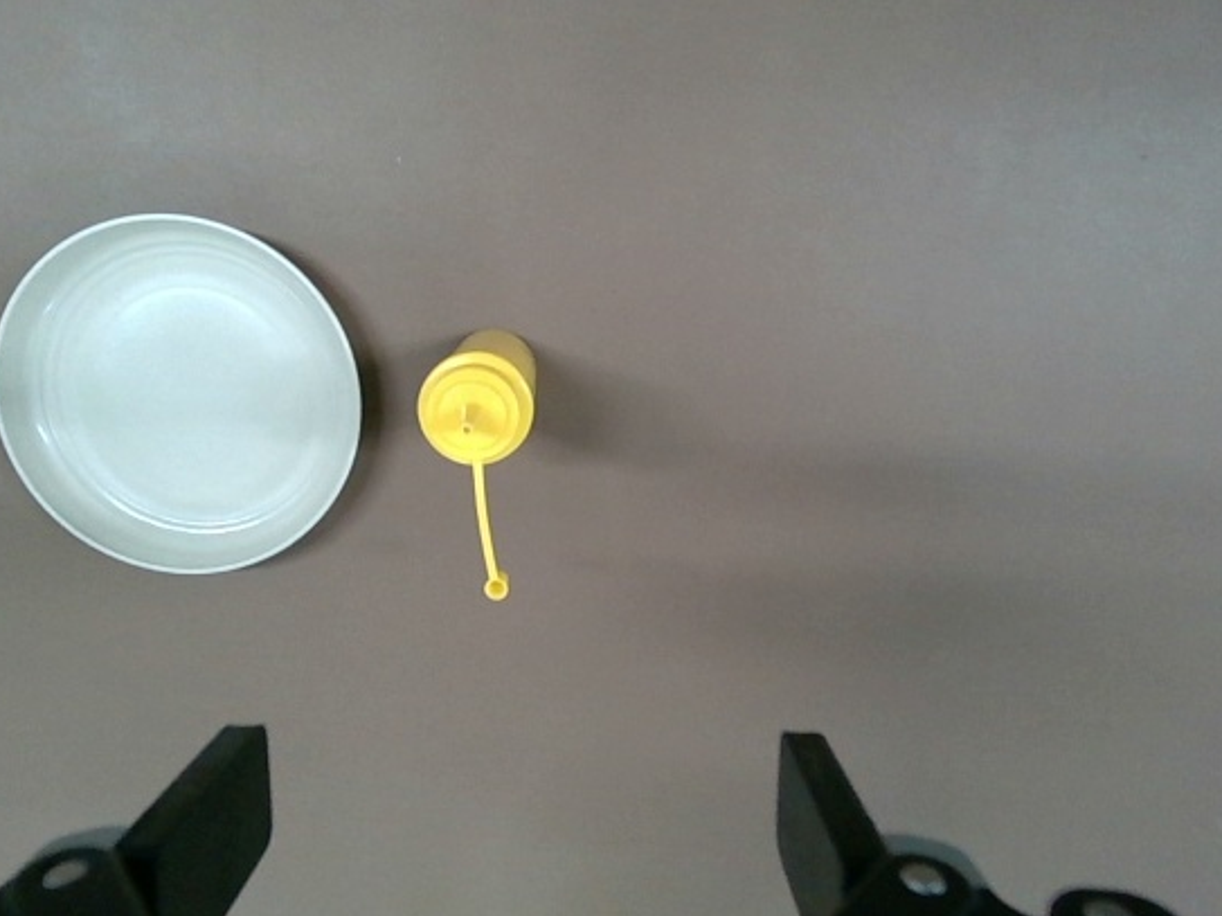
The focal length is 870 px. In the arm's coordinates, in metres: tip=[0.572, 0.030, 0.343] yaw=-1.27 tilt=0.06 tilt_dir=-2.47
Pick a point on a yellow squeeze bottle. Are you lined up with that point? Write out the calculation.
Yellow squeeze bottle: at (475, 397)
Where the gripper would land: (551, 435)
Error right in the image ≈ -0.028 m
Error up in the image ≈ 0.042 m
Image right, in the arm's axes = (cos(yaw), sin(yaw)) = (cos(-1.27), sin(-1.27)) = (0.296, -0.955)
Image up, in the arm's axes = (-sin(yaw), cos(yaw)) = (0.955, 0.296)
Move = error right × image right + error up × image up = -0.028 × (0.296, -0.955) + 0.042 × (0.955, 0.296) = (0.032, 0.039) m
New position = tip + move = (0.572, 0.030) + (0.032, 0.039) = (0.604, 0.069) m
Length of the move = √(0.032² + 0.039²) = 0.050 m
Lined up (within 0.02 m)? 0.050 ≥ 0.02, so no
